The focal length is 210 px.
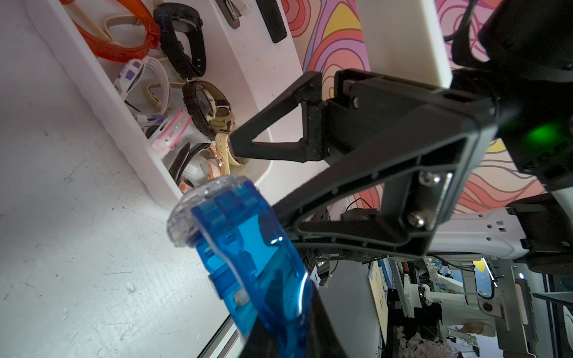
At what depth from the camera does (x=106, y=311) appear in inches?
6.86

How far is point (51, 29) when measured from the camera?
150 millimetres

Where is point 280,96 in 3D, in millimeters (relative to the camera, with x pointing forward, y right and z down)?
(152, -4, -58)

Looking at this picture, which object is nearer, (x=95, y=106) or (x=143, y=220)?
(x=95, y=106)

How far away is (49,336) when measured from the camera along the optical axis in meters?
0.148

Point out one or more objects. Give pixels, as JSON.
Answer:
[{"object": "watch", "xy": [235, 235]}, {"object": "storage box", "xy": [121, 98]}]

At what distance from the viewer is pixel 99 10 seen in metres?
0.199

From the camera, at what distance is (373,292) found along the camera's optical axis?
29.27 inches

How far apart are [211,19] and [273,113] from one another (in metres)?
0.201

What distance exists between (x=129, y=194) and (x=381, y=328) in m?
0.897

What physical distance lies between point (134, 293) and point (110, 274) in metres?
0.027

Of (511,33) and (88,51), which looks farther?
(88,51)

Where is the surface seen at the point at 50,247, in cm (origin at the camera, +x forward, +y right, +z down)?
(15.5, -17.4, 4.7)

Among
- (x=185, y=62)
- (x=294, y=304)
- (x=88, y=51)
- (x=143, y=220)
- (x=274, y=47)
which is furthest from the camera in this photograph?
(x=274, y=47)

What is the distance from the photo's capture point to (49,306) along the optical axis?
150mm

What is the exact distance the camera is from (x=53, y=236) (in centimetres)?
15.6

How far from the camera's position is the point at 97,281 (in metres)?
0.172
